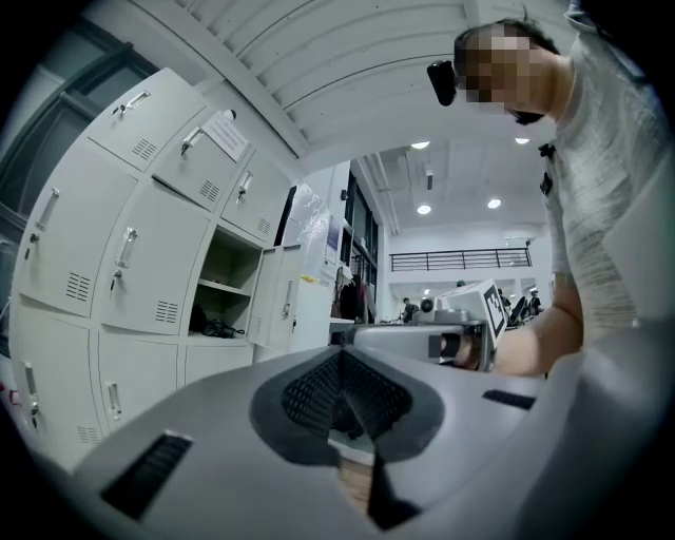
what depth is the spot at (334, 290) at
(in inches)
Around 78.9 inches.

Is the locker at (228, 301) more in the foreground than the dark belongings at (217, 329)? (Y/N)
N.

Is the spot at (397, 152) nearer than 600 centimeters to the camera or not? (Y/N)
Y.

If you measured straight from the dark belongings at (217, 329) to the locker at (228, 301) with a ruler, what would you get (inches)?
It comes to 11.5 inches.

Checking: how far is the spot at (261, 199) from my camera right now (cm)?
64.1 centimeters from the camera.

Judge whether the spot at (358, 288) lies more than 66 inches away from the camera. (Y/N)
Y.

